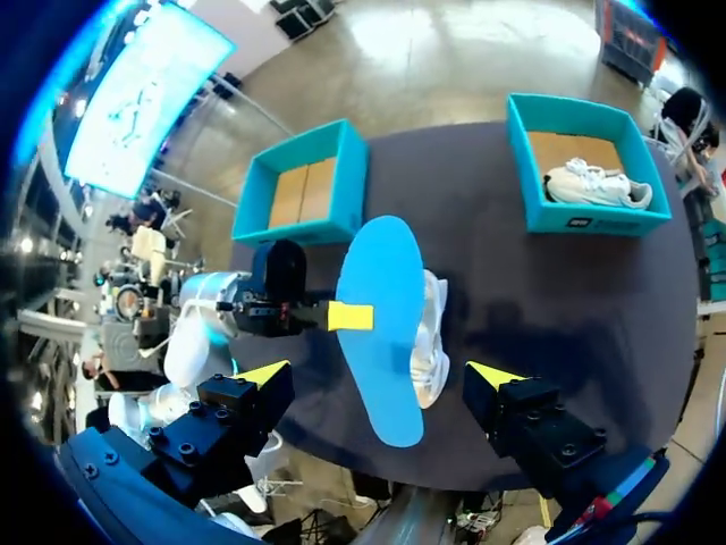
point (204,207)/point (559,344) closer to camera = Point (559,344)
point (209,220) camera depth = 243 cm
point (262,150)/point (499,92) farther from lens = Point (262,150)
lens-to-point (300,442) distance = 59 cm
